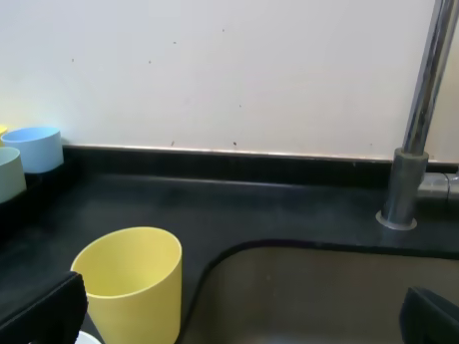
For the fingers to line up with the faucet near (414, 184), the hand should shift 19 centimeters to the right.
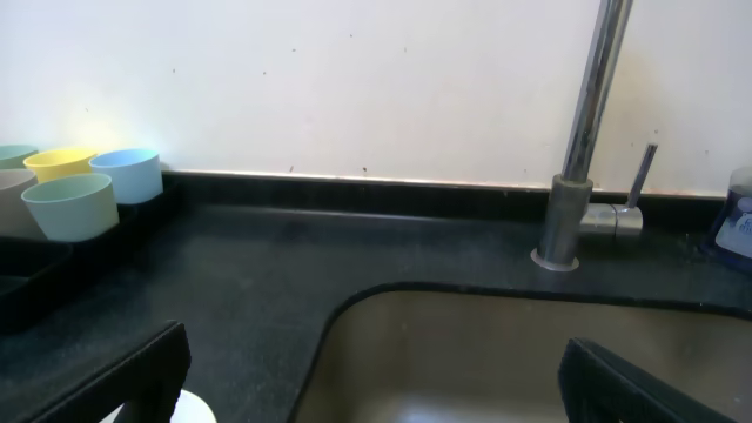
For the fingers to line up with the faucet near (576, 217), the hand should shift 19 centimeters to the right.
